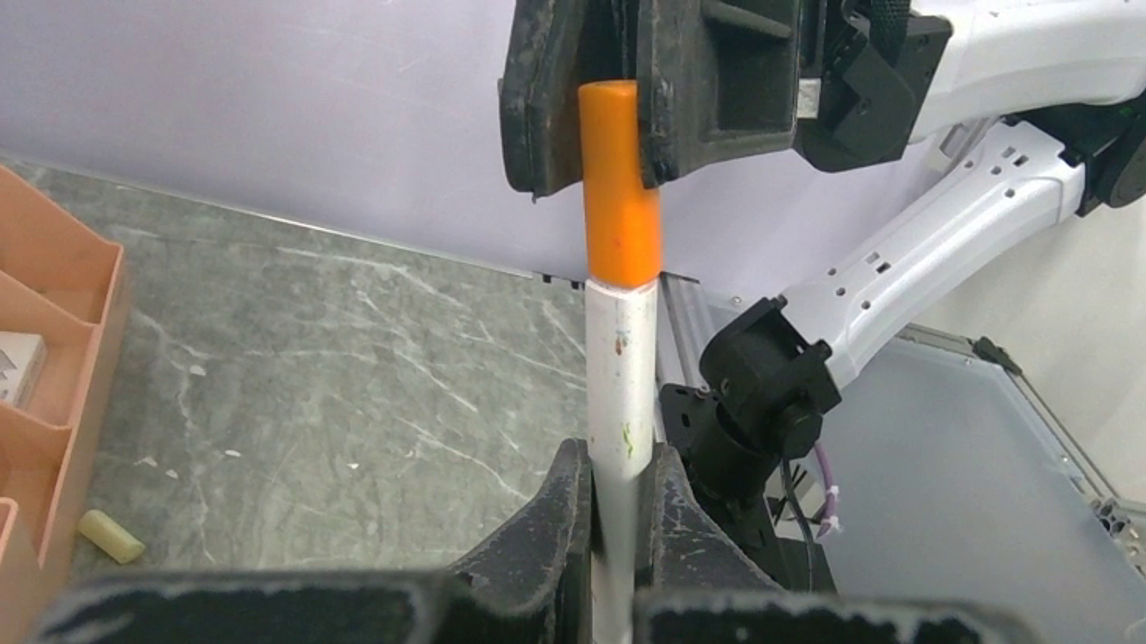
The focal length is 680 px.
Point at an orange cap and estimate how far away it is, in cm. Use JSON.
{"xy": [624, 249], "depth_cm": 10.1}
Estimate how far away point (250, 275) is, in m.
0.52
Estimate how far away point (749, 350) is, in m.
0.43
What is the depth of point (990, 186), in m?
0.41
